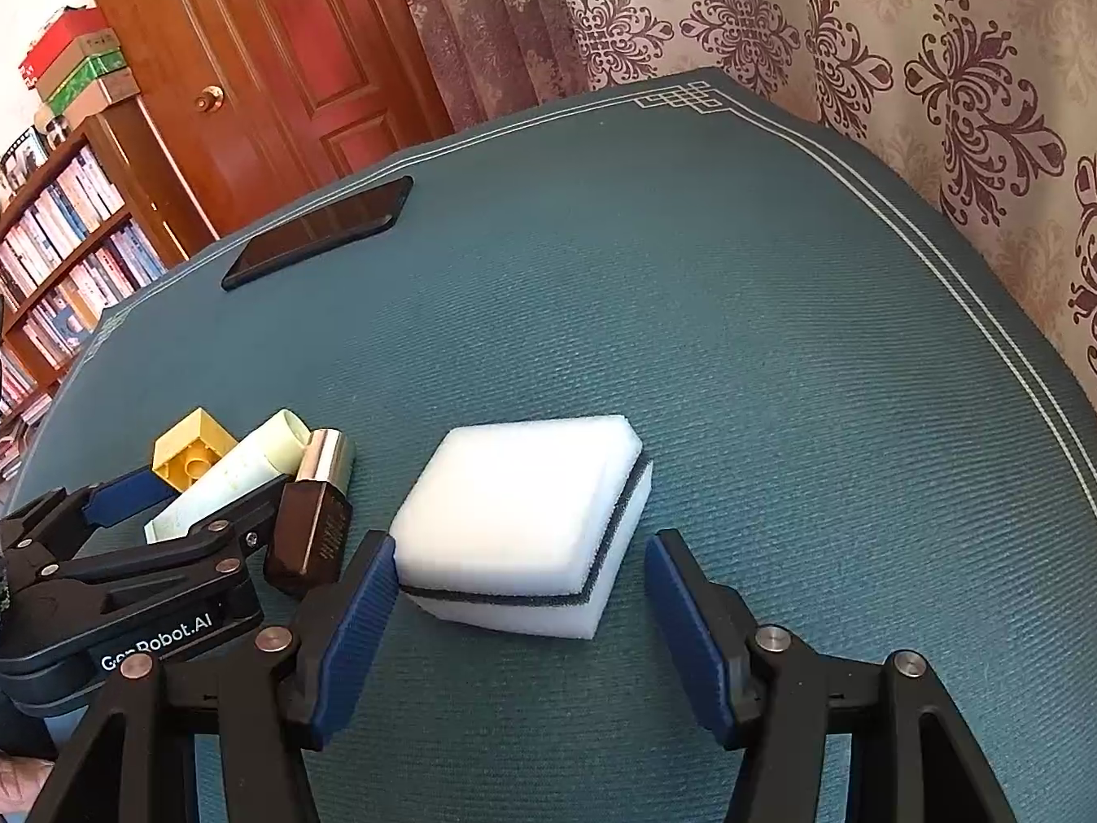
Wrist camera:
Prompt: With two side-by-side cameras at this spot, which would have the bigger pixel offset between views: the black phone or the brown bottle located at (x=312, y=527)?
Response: the brown bottle

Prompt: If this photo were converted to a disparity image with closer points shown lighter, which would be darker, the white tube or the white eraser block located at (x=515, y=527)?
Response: the white tube

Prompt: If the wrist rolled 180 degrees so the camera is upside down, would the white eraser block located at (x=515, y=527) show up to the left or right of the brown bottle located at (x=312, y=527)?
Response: left

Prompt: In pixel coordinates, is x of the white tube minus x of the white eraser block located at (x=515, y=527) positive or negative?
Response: negative

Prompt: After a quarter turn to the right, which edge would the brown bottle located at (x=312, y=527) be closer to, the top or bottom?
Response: top

